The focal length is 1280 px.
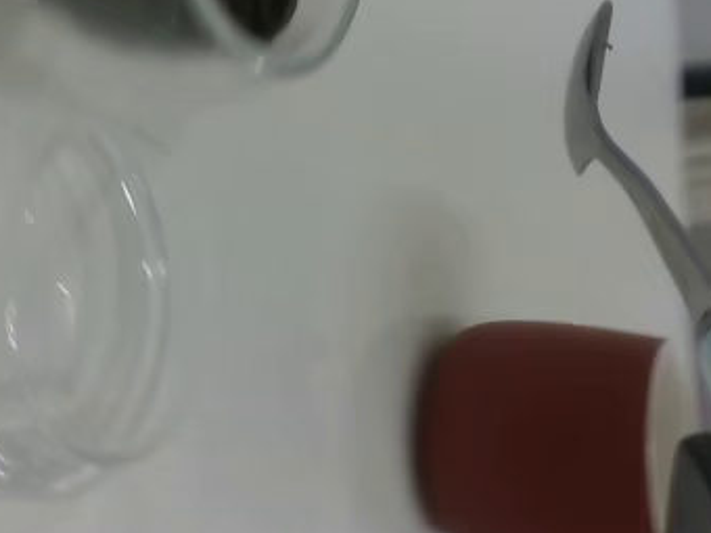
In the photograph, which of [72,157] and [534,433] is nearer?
[72,157]

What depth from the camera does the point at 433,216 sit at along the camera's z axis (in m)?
0.504

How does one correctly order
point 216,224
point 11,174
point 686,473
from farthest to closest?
point 216,224 > point 11,174 > point 686,473

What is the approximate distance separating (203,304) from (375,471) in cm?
12.5

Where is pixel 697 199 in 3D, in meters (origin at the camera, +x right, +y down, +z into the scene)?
(0.396, -0.078, 1.502)

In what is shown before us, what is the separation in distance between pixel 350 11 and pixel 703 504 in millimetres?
344

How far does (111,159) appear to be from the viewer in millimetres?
313

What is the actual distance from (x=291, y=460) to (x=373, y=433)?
58 millimetres

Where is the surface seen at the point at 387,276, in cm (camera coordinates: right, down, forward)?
(1.2, 0.4, 46.3)

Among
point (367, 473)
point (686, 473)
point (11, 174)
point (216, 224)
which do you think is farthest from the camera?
point (367, 473)

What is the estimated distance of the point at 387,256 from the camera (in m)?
0.463

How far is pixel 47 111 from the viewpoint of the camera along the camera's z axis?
0.954 feet

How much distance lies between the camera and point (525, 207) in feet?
2.006

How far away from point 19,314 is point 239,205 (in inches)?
3.91

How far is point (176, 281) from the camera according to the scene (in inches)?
13.32

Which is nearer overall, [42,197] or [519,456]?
[42,197]

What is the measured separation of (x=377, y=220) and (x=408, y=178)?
34mm

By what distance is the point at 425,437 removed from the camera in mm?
474

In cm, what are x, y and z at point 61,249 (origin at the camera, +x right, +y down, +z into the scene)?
(-6.8, -0.4, 29.5)

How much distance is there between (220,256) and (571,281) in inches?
14.08

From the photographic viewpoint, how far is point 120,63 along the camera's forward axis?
0.316 m

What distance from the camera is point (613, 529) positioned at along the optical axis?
0.445 metres
